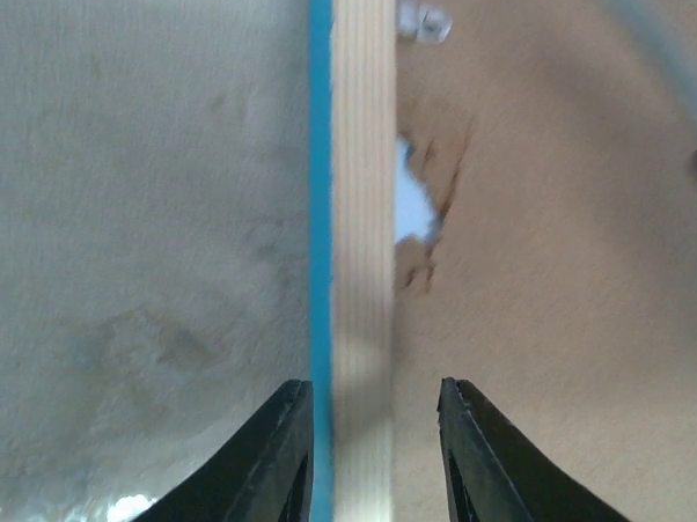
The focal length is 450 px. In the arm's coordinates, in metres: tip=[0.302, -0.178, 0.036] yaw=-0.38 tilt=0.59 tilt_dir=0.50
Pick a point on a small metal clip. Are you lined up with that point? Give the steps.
Small metal clip: at (423, 23)
Going straight down, the gripper lands at: (365, 394)
Error right in the image ≈ 0.017 m
Error up in the image ≈ 0.087 m
Image right, in the arm's axes = (cos(yaw), sin(yaw)) = (cos(-0.38), sin(-0.38)) = (0.929, -0.371)
Image up, in the arm's axes = (-sin(yaw), cos(yaw)) = (0.371, 0.929)
Move = error right · image right + error up · image up = 0.017 · (0.929, -0.371) + 0.087 · (0.371, 0.929) = (0.048, 0.075) m
Target = tip + move = (0.302, -0.178) + (0.048, 0.075) = (0.350, -0.103) m
Distance to move = √(0.048² + 0.075²) = 0.089 m
Lined up (within 0.02 m)? 0.089 ≥ 0.02, so no
